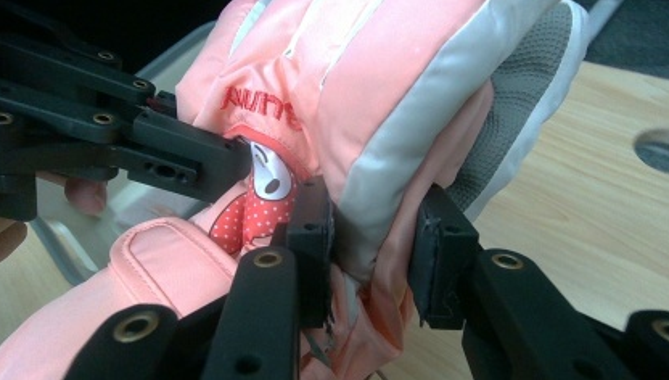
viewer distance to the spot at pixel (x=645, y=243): 0.253 meters
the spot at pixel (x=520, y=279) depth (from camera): 0.064 meters
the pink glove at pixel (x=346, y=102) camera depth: 0.077 meters
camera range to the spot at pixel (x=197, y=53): 0.388 meters
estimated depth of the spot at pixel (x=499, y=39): 0.065 meters
